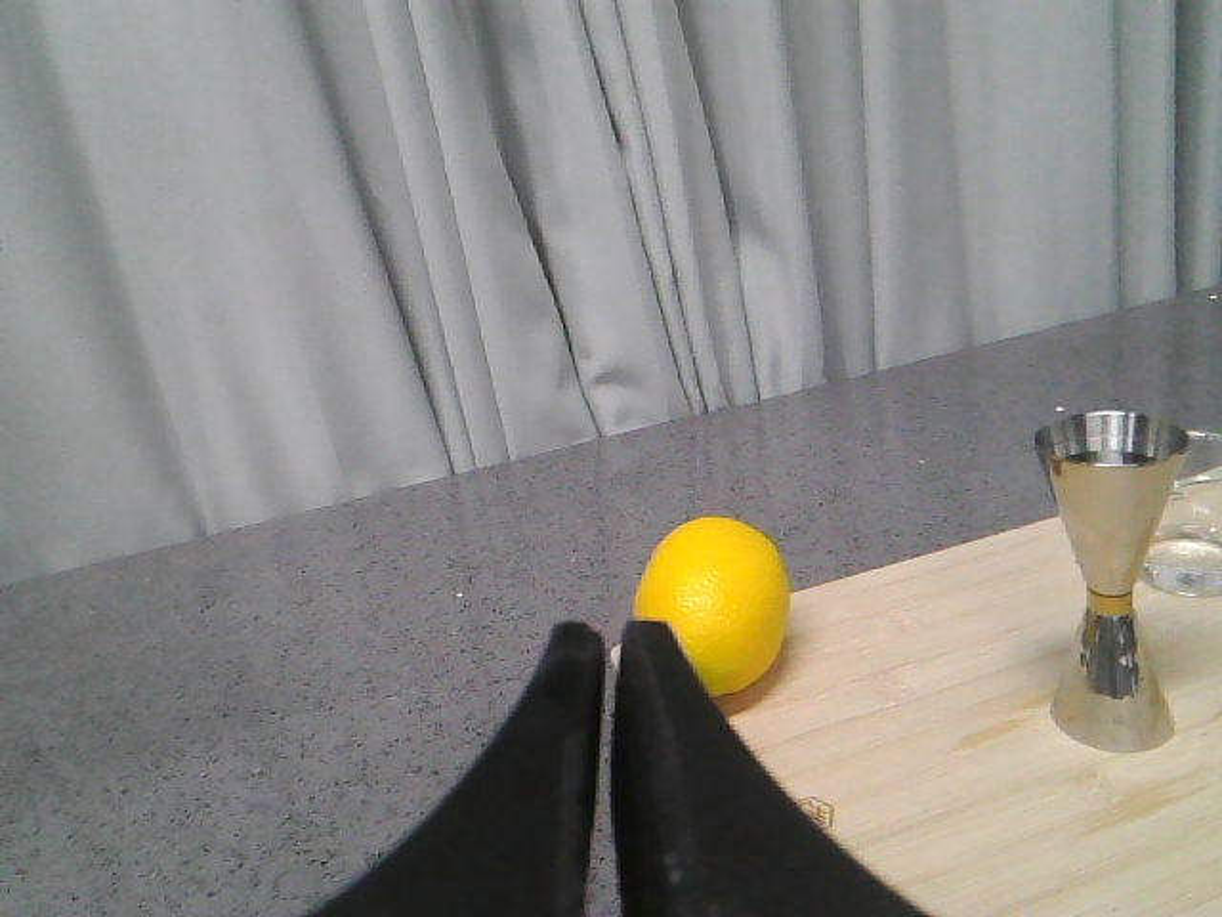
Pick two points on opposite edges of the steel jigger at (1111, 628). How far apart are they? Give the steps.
Actual span ≈ 12.2 cm
Endpoints: (1111, 411), (1111, 749)
Span in pixels = 749 - 411 = 338 px
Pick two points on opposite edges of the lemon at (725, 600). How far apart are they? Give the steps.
Actual span ≈ 6.7 cm
Endpoints: (665, 537), (777, 655)
Span in pixels = √((777 - 665)² + (655 - 537)²) = 163 px
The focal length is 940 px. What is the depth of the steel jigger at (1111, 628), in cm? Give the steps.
Depth = focal length × actual span / span in pixels = 940 × 12.2 / 338 = 33.9 cm
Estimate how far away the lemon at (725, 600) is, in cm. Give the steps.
Depth = focal length × actual span / span in pixels = 940 × 6.7 / 163 = 38.6 cm
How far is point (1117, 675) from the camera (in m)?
0.342
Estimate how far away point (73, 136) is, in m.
0.654
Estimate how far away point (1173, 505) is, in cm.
49.4
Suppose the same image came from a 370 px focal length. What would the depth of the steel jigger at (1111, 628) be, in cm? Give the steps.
Depth = focal length × actual span / span in pixels = 370 × 12.2 / 338 = 13.4 cm
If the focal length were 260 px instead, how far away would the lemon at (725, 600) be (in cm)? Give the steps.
Depth = focal length × actual span / span in pixels = 260 × 6.7 / 163 = 10.7 cm
